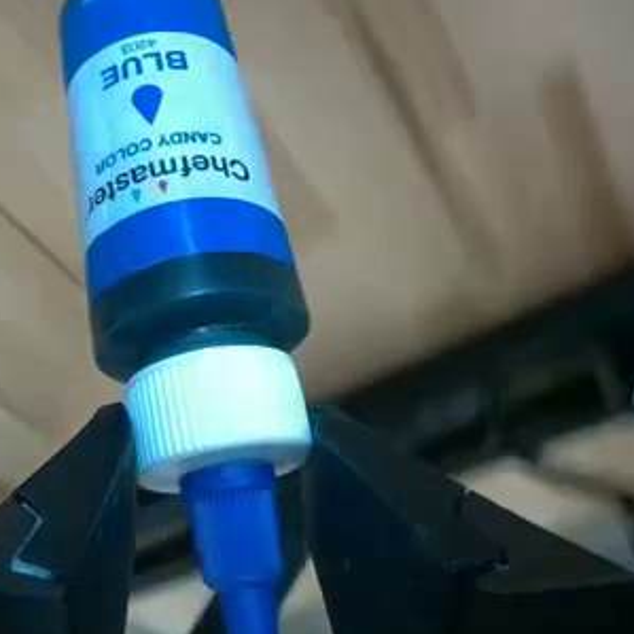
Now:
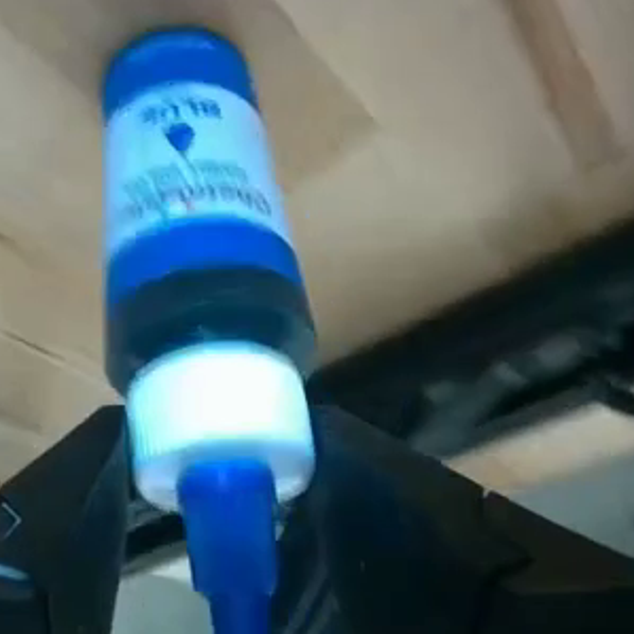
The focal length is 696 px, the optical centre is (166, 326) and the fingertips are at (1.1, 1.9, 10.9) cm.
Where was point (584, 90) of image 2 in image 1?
[469, 203]
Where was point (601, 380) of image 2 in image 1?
[499, 438]
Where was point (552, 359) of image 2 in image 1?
[459, 416]
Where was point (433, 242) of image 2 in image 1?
[374, 320]
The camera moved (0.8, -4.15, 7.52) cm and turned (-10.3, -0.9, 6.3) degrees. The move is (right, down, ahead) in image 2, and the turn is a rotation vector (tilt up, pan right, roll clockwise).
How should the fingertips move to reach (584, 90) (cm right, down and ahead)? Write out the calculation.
Match in image 1: (469, 203)
Lens distortion: small
Corrected for the turn = (469, 203) rotated by (10.3, 0.9, -6.3) degrees = (476, 31)
Shift in x = 476 − 584 = -108 px
Pixels from centre = 476 − 166 = 310 px
Depth = (focal length × move right − pixels from centre × move ahead) ÷ shift = (696 × 0.8 − 310 × 7.52) ÷ (-108) = (556.8 − 2331.2) ÷ (-108) = -1774.4 ÷ (-108) = 16.4 cm
Right of the camera ≈ 10.0 cm
Down from the camera ≈ -5.6 cm
From the fingertips = (right, down, depth) − fingertips = (10.0, -5.6, 16.4) − (1.1, 1.9, 10.9) = (8.9, -7.5, 5.5) cm
Would the fingertips close on that exact spot? no
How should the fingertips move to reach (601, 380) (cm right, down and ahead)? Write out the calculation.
Match in image 1: (499, 438)
Lens distortion: small
Corrected for the turn = (499, 438) rotated by (10.3, 0.9, -6.3) degrees = (513, 275)
Shift in y = 275 − 380 = -105 px
Pixels from centre = 275 − 326 = -51 px
Depth = (focal length × move down − pixels from centre × move ahead) ÷ shift = (696 × (-4.15) − (-51) × 7.52) ÷ (-105) = (-2888.4 − (-383.52)) ÷ (-105) = -2504.88 ÷ (-105) = 23.9 cm
Right of the camera ≈ 15.1 cm
Down from the camera ≈ 1.9 cm
From the fingertips = (right, down, depth) − fingertips = (15.1, 1.9, 23.9) − (1.1, 1.9, 10.9) = (14.0, 0.0, 13.0) cm
Would the fingertips close on that exact spot? no
